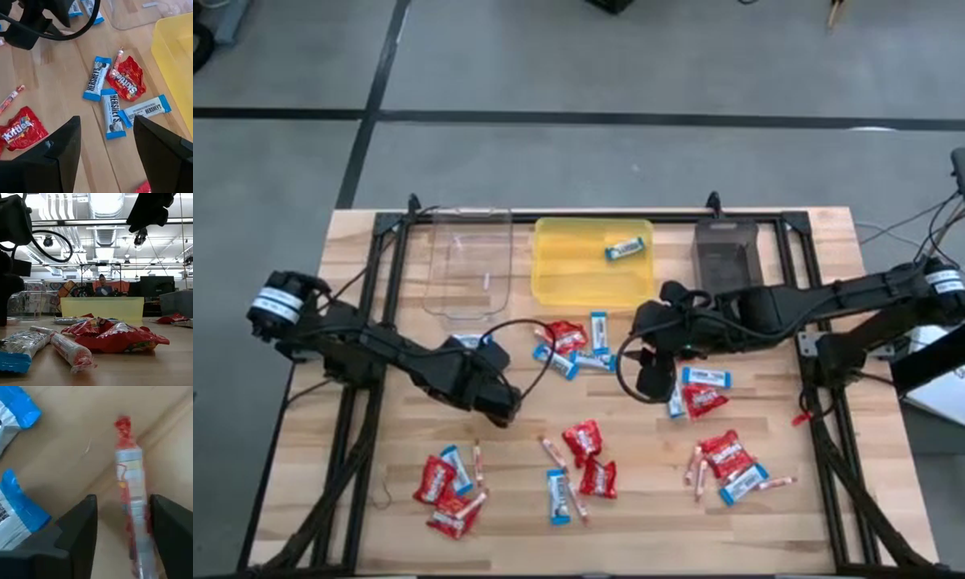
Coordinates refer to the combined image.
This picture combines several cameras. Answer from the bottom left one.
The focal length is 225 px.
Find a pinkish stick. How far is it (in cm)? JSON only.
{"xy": [131, 494], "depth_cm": 9.5}
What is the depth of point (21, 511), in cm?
10.6
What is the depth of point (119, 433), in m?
0.11
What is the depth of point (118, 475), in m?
0.10
